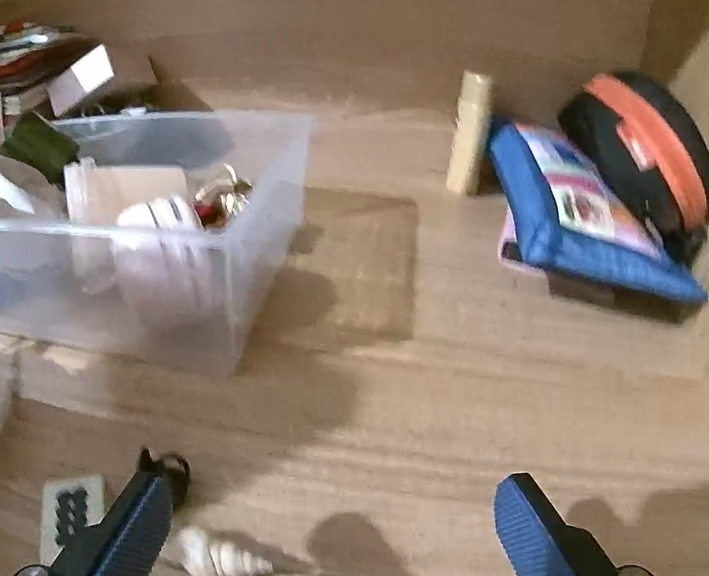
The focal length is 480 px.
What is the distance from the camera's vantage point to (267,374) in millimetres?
208

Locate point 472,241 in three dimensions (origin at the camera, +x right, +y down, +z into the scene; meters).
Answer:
(0.081, -0.033, 0.324)

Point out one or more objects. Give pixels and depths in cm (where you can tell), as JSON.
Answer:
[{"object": "black clip", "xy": [168, 470]}, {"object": "clear plastic bin", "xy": [261, 276]}, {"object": "black-and-orange case", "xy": [648, 152], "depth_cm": 23.2}, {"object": "seashell", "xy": [226, 559], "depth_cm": 12.4}, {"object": "cream tube", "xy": [470, 132], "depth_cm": 34.7}, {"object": "blue pouch", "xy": [586, 222], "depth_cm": 24.2}]

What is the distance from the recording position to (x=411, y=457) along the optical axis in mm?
177

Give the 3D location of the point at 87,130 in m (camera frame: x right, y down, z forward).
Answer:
(-0.189, -0.121, 0.297)

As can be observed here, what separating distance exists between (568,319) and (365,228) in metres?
0.146

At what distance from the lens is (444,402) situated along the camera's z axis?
20.2 cm

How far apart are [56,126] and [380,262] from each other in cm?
25.9

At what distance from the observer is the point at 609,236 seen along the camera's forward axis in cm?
23.9

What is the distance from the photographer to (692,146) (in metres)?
0.219

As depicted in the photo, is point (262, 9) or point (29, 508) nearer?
point (29, 508)

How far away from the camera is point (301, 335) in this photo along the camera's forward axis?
0.232 meters

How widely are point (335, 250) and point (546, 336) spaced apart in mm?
137

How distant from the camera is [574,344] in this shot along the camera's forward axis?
0.796 feet

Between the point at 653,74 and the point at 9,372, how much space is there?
48.6cm

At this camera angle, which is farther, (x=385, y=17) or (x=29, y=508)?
(x=385, y=17)

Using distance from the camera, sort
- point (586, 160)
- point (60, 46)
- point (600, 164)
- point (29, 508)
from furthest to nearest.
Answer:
point (60, 46) > point (586, 160) > point (600, 164) > point (29, 508)

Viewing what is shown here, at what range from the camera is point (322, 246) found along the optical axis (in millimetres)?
302
